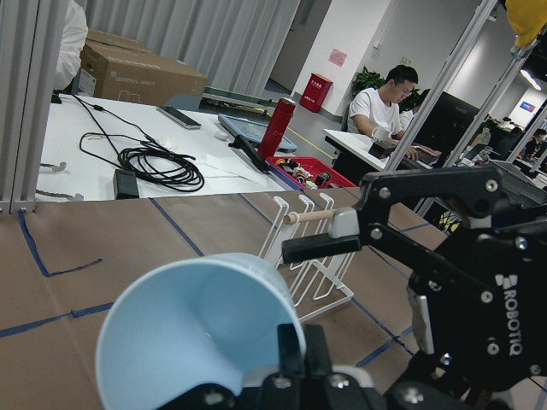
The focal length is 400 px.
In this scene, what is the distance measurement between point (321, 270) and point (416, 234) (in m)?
0.54

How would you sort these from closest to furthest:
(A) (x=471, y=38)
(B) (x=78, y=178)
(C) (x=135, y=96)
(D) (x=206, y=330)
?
(D) (x=206, y=330), (B) (x=78, y=178), (A) (x=471, y=38), (C) (x=135, y=96)

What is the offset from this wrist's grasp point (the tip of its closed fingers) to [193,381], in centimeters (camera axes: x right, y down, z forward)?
(-5.0, 2.3, 2.3)

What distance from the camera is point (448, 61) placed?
125.8 cm

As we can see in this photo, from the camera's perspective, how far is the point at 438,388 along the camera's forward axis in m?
0.19

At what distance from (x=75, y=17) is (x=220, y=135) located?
2.329 feet

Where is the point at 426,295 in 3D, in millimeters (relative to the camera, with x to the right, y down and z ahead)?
(71, 42, 186)

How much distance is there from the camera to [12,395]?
0.38 meters

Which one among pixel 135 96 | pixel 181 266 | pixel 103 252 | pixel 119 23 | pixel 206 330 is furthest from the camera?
pixel 119 23

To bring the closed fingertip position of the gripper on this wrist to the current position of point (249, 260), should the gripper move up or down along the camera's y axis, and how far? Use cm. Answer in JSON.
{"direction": "up", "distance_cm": 3.2}

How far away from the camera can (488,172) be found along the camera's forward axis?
0.19 m

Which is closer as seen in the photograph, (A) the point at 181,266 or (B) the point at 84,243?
(A) the point at 181,266

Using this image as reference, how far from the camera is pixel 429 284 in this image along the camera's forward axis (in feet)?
0.61

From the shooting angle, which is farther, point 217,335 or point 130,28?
point 130,28

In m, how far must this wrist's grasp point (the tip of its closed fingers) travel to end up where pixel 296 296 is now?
0.55

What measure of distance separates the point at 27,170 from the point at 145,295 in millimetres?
496

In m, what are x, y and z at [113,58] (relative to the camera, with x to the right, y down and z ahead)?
(-1.126, -1.029, 2.749)

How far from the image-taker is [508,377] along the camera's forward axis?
0.19 metres

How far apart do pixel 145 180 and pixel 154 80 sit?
2305 millimetres

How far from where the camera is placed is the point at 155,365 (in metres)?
0.17

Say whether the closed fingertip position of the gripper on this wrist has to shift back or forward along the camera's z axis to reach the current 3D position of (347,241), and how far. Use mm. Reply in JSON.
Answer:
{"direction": "forward", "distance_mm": 28}

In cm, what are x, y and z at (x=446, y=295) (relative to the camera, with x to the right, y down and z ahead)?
(8.0, 4.2, 18.5)

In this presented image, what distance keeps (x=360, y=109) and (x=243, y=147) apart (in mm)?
1600

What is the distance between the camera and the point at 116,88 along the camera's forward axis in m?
2.81

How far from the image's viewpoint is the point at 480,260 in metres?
0.18

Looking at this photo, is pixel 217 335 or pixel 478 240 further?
pixel 217 335

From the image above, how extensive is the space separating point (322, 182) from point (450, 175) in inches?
49.21
